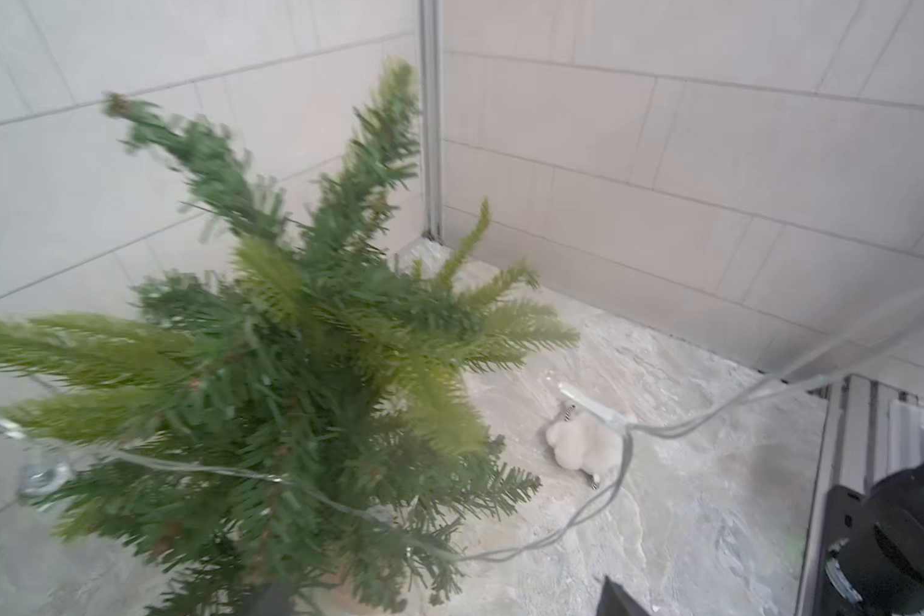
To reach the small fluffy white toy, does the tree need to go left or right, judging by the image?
right
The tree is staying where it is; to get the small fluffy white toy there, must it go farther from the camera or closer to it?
closer
